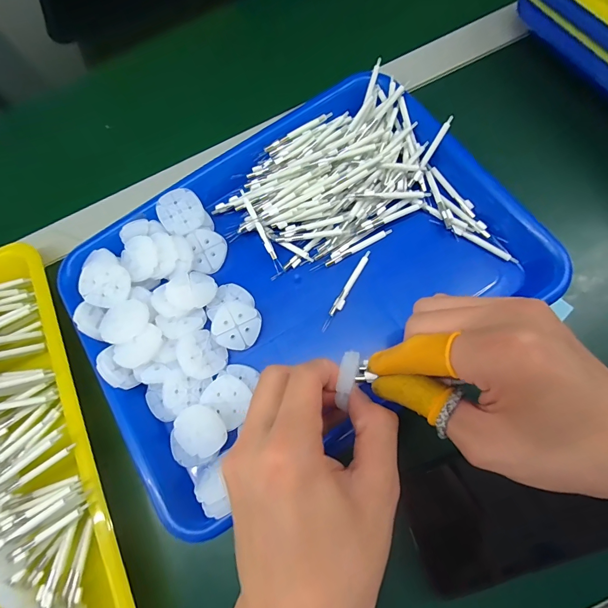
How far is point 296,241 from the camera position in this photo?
300 millimetres

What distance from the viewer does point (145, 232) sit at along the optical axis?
0.948 feet

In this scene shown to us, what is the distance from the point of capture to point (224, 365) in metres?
0.27

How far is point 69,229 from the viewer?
343 mm

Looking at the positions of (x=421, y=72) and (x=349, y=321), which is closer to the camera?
(x=349, y=321)

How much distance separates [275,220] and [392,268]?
0.10 m

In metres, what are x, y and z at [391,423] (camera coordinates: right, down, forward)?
(0.045, 0.061, 0.188)

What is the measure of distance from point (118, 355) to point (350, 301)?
6.82 inches

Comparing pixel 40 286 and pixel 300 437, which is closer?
pixel 300 437

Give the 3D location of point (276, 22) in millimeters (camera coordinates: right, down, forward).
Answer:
(-50, -510, 667)

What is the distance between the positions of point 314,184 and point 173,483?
0.24 meters

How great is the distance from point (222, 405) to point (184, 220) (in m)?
0.15

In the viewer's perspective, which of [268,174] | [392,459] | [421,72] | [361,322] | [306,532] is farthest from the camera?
[421,72]

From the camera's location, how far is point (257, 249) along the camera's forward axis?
0.31m

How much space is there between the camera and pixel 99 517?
24.0cm

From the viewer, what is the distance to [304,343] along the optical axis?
0.28 meters

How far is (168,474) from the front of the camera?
9.87 inches

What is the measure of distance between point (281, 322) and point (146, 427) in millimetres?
122

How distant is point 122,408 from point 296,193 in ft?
0.67

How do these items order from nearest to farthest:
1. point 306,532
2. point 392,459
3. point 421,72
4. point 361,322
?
point 306,532 → point 392,459 → point 361,322 → point 421,72

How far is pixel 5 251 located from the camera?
0.30 meters

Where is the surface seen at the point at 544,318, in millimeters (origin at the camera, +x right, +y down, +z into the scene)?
(104, 6, 159)

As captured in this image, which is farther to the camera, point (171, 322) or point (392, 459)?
point (171, 322)
